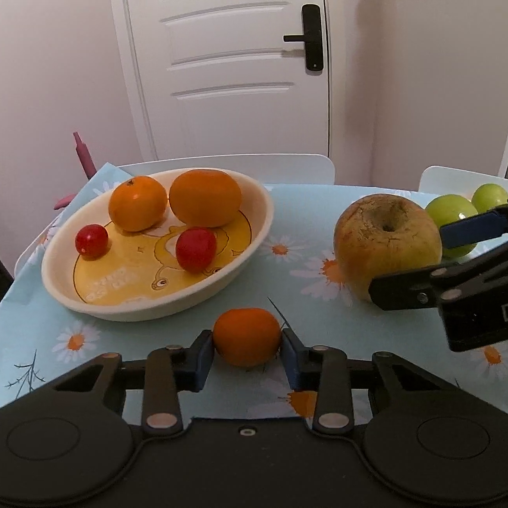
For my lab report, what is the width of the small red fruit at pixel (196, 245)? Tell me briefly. 2.9 centimetres or so.
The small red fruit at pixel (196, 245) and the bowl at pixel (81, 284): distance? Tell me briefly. About 10.7 centimetres apart.
